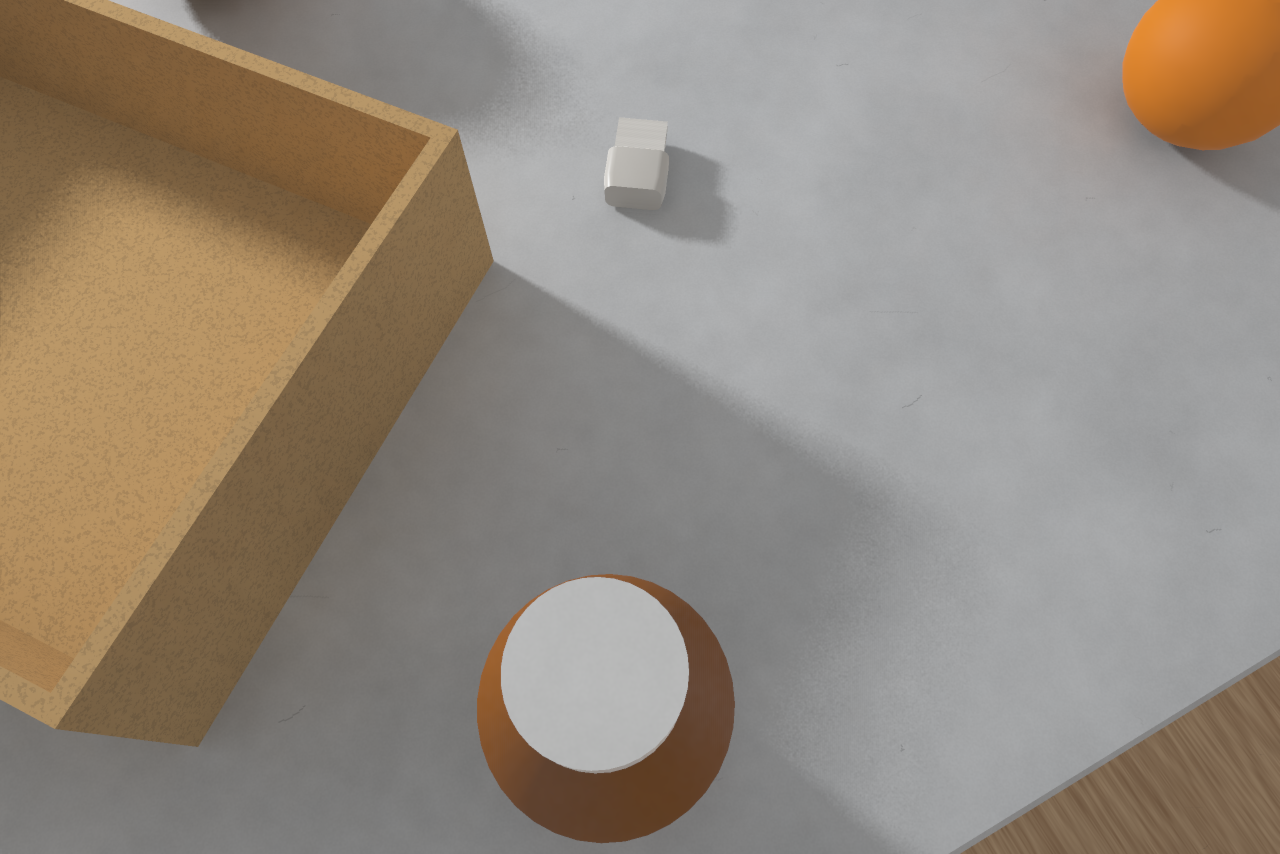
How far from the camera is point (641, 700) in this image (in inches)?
5.51

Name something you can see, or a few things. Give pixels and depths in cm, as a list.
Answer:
- plug (637, 165): 35.4 cm

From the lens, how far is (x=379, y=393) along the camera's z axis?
0.306 m

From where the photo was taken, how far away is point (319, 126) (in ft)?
1.009

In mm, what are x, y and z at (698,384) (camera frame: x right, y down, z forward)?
(22, -16, 333)

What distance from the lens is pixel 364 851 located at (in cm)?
27.1

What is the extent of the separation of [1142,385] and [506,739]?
27.9 cm

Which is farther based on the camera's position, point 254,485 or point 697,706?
point 254,485

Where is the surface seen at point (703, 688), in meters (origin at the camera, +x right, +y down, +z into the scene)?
(0.012, 0.050, 0.170)

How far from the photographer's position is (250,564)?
10.61 inches

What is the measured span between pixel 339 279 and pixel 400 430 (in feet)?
0.252

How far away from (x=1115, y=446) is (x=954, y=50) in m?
0.193

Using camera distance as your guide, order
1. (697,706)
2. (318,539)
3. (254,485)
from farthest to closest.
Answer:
(318,539)
(254,485)
(697,706)

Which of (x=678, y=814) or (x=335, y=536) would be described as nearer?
(x=678, y=814)

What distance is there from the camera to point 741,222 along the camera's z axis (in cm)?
36.1

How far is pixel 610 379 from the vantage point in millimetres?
333

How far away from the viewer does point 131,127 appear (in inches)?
14.78

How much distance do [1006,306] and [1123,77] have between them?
11.2 cm
